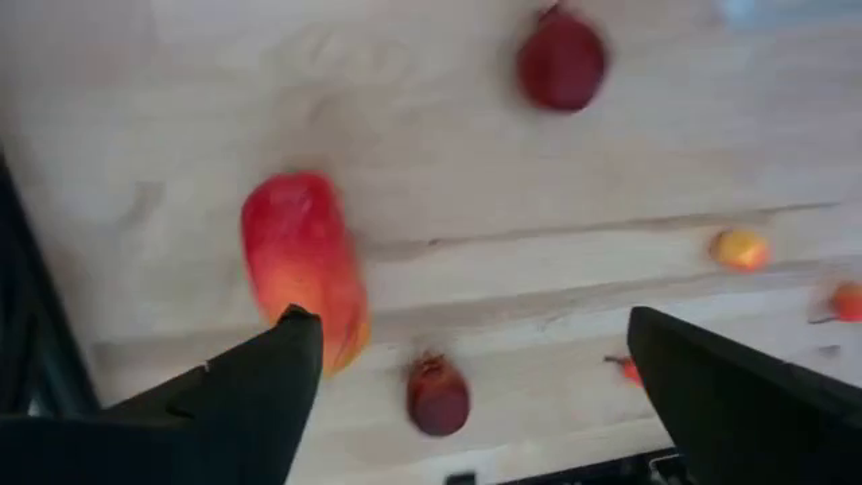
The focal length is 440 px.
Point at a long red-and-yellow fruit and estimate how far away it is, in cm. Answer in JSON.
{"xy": [301, 255], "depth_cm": 21.7}
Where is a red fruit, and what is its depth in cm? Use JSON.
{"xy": [560, 55], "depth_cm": 21.1}
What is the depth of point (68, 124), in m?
0.22
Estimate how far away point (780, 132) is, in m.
0.30
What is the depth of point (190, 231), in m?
0.25
